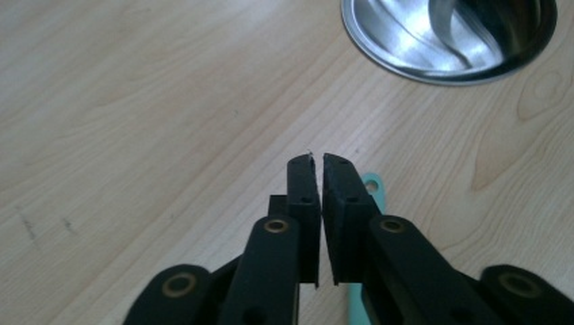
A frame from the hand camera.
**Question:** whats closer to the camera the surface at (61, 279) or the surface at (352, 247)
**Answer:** Looking at the surface at (61, 279) and the surface at (352, 247), what sits nearer the lens is the surface at (352, 247).

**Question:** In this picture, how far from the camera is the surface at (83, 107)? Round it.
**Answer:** Measured from the camera, the surface at (83, 107) is 22 cm away.

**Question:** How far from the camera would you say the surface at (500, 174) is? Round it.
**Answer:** The camera sees the surface at (500, 174) at a depth of 17 cm.

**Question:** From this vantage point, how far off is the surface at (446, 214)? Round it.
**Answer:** Relative to the camera, the surface at (446, 214) sits at a depth of 16 cm.

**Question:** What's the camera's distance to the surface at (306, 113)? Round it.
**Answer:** The estimated depth of the surface at (306, 113) from the camera is 20 cm.

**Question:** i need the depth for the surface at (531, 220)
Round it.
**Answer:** The camera sees the surface at (531, 220) at a depth of 16 cm.

